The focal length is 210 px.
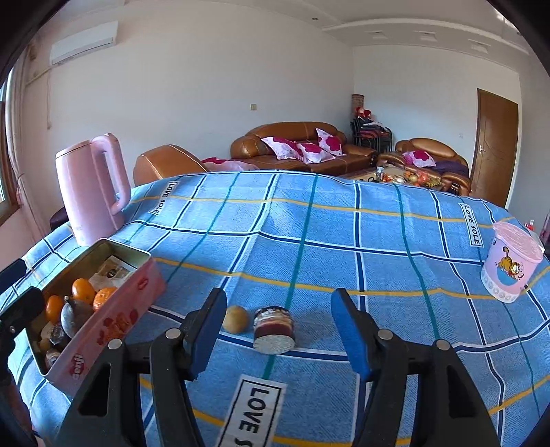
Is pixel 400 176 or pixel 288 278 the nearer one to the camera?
pixel 288 278

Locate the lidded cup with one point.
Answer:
[512, 261]

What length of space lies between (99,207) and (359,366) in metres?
0.482

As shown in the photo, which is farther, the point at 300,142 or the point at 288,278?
the point at 300,142

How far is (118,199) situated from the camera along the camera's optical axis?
1.112 ft

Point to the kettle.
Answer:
(91, 193)

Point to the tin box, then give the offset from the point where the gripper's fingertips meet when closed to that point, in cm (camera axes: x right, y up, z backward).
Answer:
(113, 309), offset (-16.2, -3.5, -2.3)

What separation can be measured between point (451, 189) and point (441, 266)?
2.833m

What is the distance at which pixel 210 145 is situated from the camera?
2.252 metres

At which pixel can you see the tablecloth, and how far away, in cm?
[344,248], 27.9 cm

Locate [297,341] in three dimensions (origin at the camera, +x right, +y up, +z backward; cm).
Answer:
(1.8, -9.3, -17.1)

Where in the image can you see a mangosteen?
(76, 318)

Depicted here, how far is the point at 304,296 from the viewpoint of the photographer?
0.216m

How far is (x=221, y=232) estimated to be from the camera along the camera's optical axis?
0.322 m

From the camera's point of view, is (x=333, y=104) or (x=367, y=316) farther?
(x=333, y=104)

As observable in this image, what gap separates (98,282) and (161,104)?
226.9 centimetres

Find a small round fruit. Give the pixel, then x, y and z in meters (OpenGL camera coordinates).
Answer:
(235, 319), at (-0.036, -0.073, -0.174)

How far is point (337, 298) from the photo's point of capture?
105mm

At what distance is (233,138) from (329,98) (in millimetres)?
2078

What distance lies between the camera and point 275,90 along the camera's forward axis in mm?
2456

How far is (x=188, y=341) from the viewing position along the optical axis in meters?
0.067

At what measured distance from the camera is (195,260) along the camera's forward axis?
0.890 feet

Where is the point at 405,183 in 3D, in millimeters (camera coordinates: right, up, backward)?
(1076, 453, -1506)
